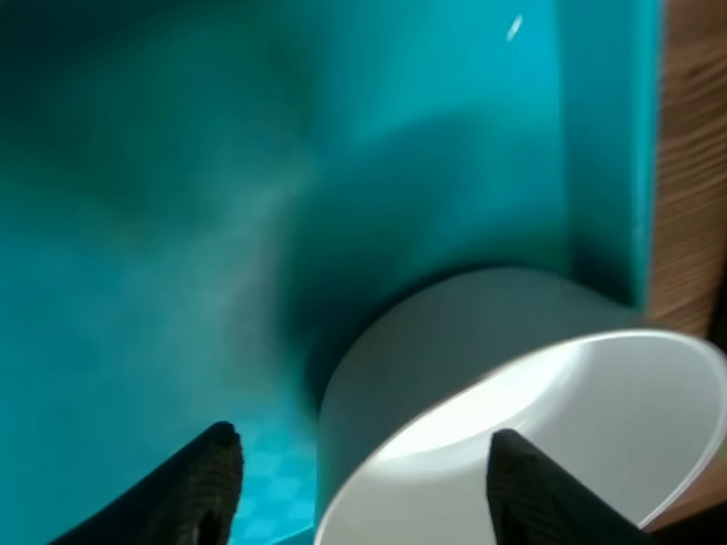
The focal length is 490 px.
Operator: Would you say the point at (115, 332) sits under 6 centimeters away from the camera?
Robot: No.
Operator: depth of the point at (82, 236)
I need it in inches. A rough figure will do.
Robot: Approx. 4 inches.
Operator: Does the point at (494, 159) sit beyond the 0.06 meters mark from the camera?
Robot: Yes.
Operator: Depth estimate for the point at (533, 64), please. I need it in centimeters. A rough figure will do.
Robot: Approx. 11 centimeters.
